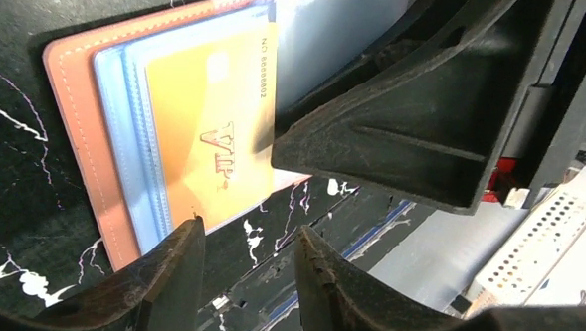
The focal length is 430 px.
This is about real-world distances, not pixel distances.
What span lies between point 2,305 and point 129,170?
0.071m

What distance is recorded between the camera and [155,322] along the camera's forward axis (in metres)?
0.073

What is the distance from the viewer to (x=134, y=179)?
0.149m

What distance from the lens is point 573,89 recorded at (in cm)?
14.5

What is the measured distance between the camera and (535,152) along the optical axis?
0.162m

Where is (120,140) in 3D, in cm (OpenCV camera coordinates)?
(-5.7, -0.8, 13.7)

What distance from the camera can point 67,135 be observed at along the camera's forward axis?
0.440 ft

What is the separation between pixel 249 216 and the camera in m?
0.227

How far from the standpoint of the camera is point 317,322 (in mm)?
88

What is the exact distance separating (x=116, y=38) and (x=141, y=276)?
7.5 cm

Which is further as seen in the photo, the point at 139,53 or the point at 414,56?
the point at 414,56

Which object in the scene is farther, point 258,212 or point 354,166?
point 258,212

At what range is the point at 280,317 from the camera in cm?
31.5

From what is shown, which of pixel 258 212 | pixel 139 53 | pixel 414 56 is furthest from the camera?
pixel 258 212

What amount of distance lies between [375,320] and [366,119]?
112mm

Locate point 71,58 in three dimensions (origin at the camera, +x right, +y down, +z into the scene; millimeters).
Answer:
(-63, -31, 117)

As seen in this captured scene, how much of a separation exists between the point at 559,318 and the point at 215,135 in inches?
5.60

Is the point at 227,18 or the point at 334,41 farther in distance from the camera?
the point at 334,41

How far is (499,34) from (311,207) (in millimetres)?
152

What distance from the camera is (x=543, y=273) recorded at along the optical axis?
0.776 meters

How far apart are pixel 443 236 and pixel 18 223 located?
0.468 metres

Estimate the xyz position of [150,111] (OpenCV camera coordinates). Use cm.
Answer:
(-4.7, -1.8, 13.9)

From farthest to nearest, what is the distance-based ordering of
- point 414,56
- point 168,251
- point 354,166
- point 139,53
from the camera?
point 354,166 > point 414,56 > point 139,53 > point 168,251
